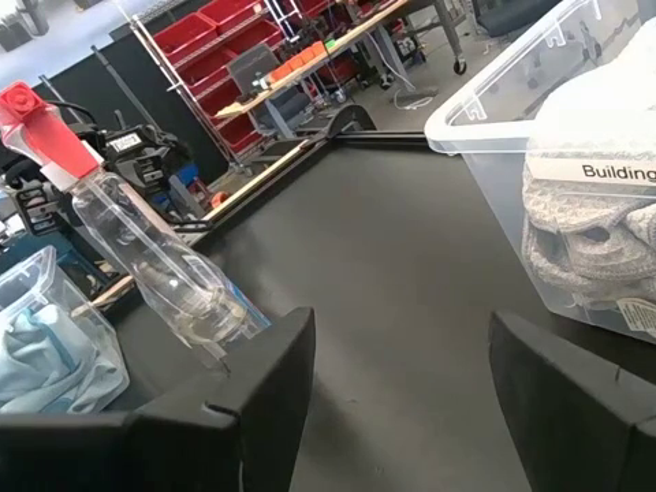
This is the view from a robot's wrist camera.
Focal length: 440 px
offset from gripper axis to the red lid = 0.193 metres to the left, then 0.041 metres up
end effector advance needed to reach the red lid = 0.148 metres
